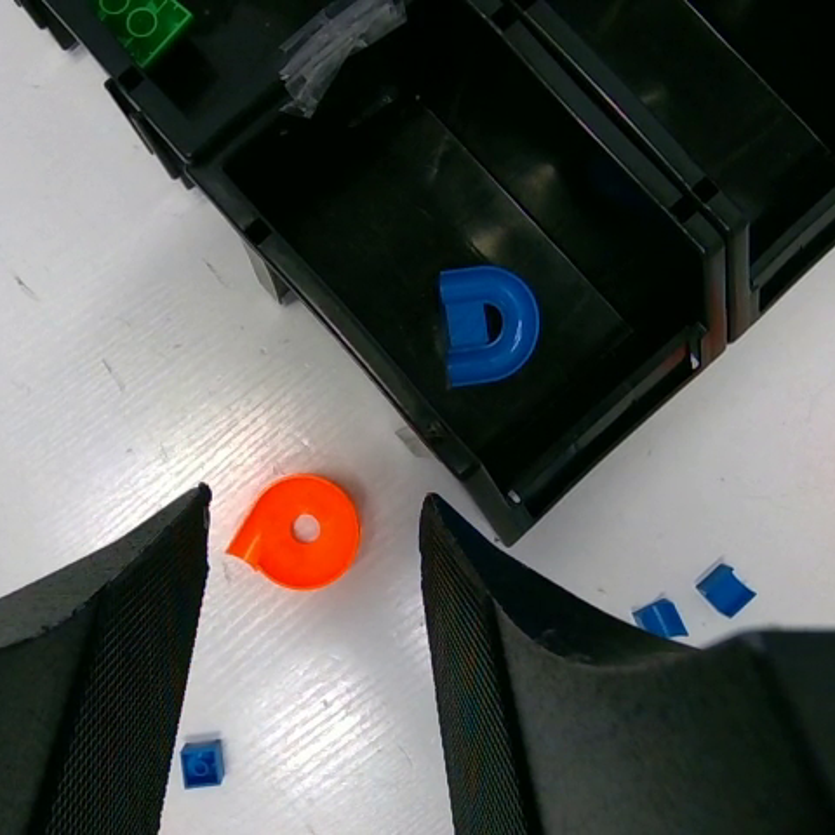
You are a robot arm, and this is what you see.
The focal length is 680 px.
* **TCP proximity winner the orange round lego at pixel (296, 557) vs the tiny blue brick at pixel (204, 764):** the orange round lego
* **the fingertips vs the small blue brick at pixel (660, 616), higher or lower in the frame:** higher
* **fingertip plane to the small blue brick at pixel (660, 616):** 41 mm
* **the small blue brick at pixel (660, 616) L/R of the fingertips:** right
